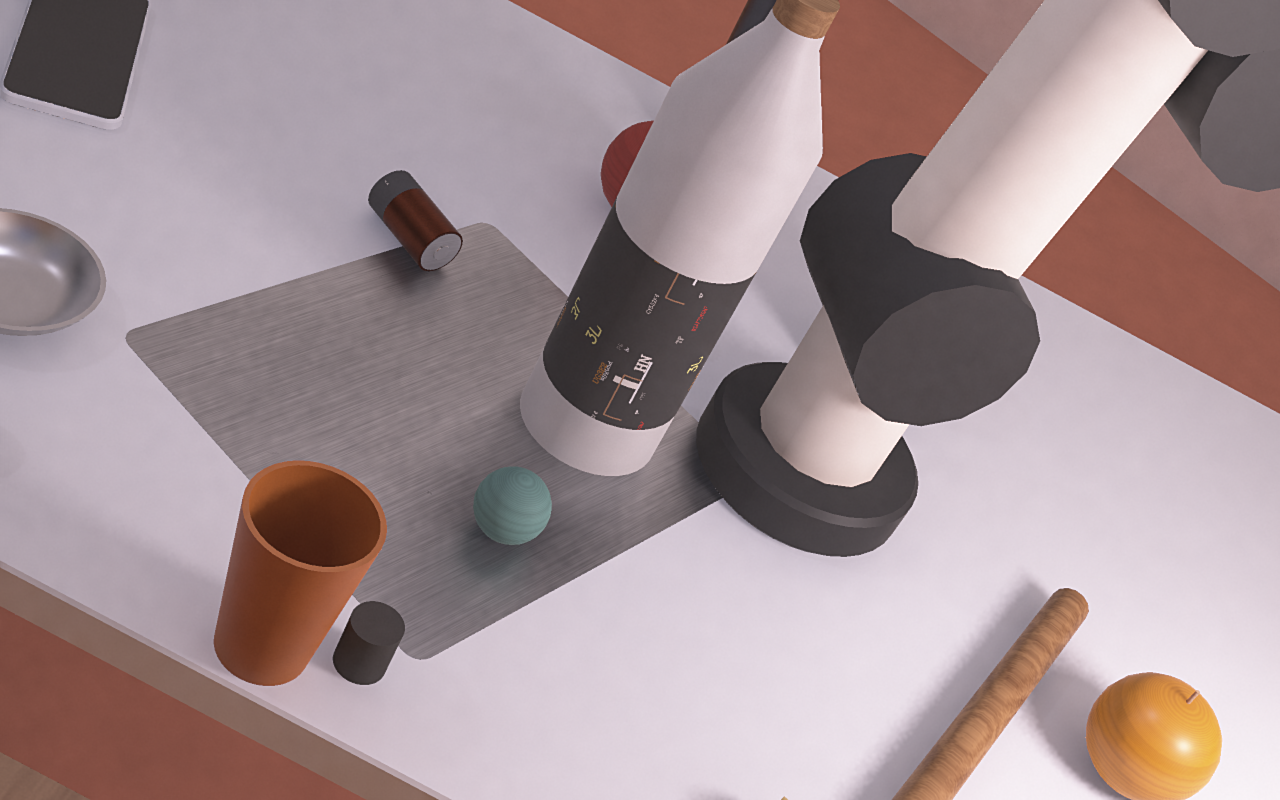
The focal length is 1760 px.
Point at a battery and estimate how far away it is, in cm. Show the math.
Position in the image: (415, 220)
Endpoints: (380, 179), (449, 261)
Apparent size = √((449 − 380)² + (261 − 179)²) = 107 px
True size ≈ 6.9 cm
Depth = focal length × true size / apparent size = 1760 × 6.9 / 107 = 113.5 cm
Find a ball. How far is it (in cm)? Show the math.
Position in the image: (512, 505)
Endpoints: (485, 533), (539, 478)
Apparent size = √((539 − 485)² + (533 − 478)²) = 77 px
True size ≈ 4.1 cm
Depth = focal length × true size / apparent size = 1760 × 4.1 / 77 = 93.7 cm
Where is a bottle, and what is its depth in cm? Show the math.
Position in the image: (682, 243)
Endpoints: (620, 191), (761, 261)
Apparent size = √((761 − 620)² + (261 − 191)²) = 157 px
True size ≈ 8.5 cm
Depth = focal length × true size / apparent size = 1760 × 8.5 / 157 = 95.3 cm
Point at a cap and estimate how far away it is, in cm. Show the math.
Position in the image: (368, 642)
Endpoints: (351, 682), (386, 604)
Apparent size = √((386 − 351)² + (682 − 604)²) = 85 px
True size ≈ 4.1 cm
Depth = focal length × true size / apparent size = 1760 × 4.1 / 85 = 84.9 cm
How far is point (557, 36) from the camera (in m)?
1.398
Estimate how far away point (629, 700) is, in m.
0.925
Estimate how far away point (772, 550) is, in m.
1.056
